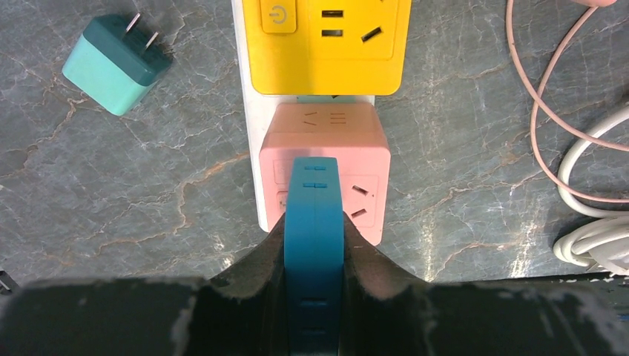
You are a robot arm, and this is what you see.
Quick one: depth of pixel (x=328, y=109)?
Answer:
17.9 centimeters
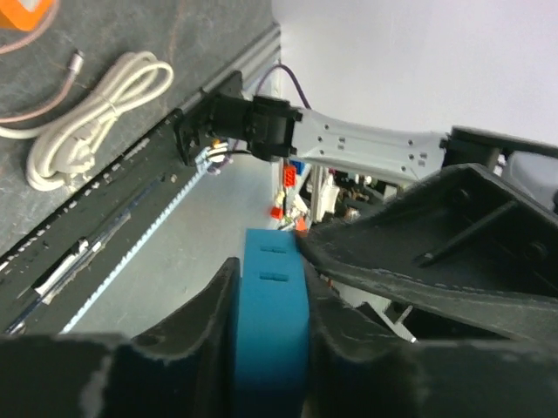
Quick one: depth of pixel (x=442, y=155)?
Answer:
47.7 centimeters
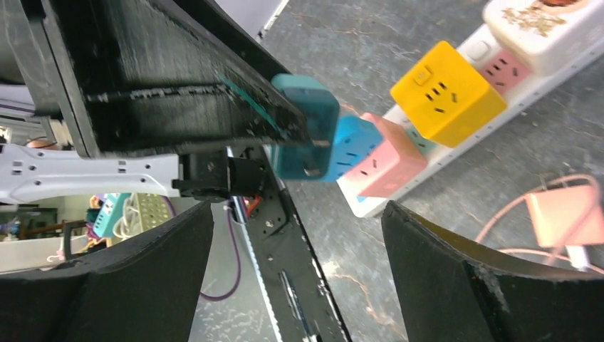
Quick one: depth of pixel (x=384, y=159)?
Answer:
26.9 centimeters
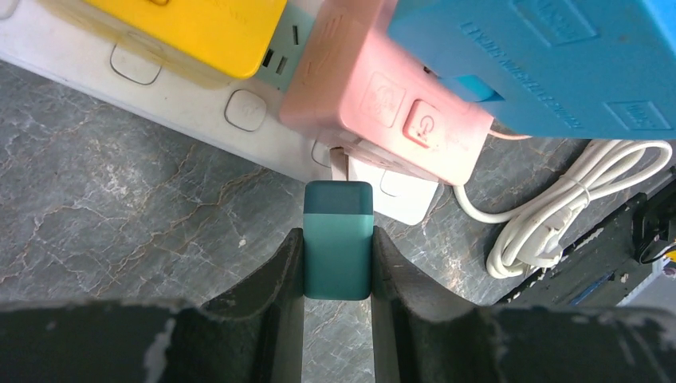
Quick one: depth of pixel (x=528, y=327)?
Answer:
3.4 centimeters
